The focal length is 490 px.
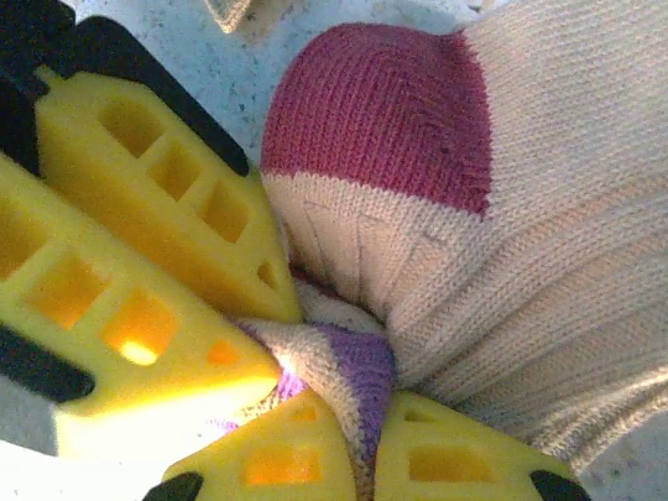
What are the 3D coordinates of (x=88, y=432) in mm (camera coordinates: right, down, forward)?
(-35, 26, 71)

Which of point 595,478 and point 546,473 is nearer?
point 546,473

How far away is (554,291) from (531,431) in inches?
1.07

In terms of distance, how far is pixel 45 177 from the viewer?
0.089 m

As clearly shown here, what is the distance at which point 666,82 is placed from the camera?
0.083m

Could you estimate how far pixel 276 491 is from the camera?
60 millimetres

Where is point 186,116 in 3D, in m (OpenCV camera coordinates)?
(-0.029, -0.026, 0.096)

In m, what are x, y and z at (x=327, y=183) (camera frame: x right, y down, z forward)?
(-0.001, -0.013, 0.092)

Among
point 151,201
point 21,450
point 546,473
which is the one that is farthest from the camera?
point 21,450

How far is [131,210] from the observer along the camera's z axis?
0.086 meters

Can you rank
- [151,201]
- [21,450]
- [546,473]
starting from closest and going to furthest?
1. [546,473]
2. [151,201]
3. [21,450]

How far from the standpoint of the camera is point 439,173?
85mm

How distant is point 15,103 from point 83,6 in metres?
0.138

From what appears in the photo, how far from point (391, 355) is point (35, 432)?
5.8cm

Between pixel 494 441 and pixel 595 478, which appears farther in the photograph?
pixel 595 478

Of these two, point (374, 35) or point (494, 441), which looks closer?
point (494, 441)

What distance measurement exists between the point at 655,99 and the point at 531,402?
0.060 meters

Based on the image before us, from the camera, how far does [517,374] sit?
87 mm

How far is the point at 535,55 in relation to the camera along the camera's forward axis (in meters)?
0.092

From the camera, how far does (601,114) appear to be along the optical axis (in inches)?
3.41

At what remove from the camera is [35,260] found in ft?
0.229

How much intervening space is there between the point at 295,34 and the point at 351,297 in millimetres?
76

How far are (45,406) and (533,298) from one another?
77 mm
